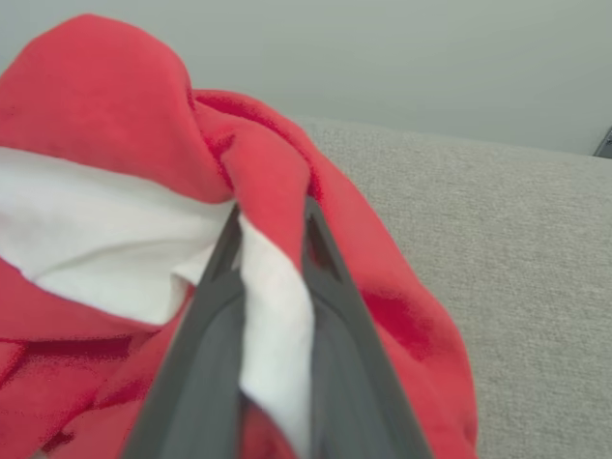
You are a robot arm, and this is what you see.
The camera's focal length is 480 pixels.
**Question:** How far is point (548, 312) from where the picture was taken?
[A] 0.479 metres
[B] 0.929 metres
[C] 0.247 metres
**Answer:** C

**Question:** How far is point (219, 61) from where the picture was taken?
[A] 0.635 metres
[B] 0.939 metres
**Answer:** A

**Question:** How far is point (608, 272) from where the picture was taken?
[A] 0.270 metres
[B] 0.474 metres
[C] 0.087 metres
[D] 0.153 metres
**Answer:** A

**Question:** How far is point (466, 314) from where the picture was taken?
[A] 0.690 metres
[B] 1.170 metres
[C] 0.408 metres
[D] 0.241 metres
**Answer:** D

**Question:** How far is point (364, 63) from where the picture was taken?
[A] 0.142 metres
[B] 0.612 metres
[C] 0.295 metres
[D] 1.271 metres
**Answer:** B

